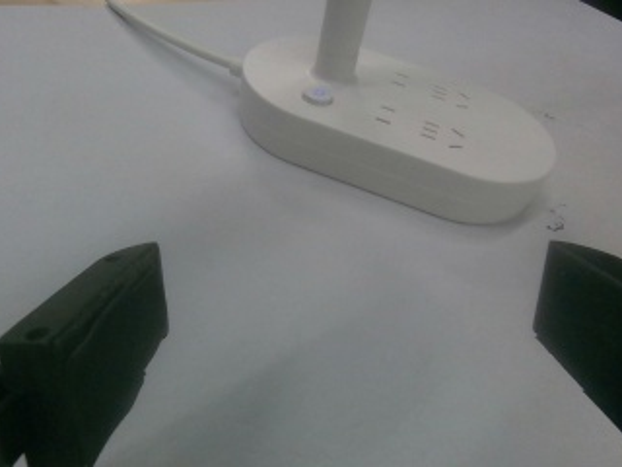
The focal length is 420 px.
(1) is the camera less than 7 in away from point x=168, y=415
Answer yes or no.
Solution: yes
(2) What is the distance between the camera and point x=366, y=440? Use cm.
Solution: 13.5
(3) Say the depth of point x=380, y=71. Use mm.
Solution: 250
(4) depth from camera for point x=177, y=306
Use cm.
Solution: 15.4
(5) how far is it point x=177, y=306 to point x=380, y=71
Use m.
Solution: 0.180
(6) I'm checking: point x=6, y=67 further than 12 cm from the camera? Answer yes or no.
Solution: yes
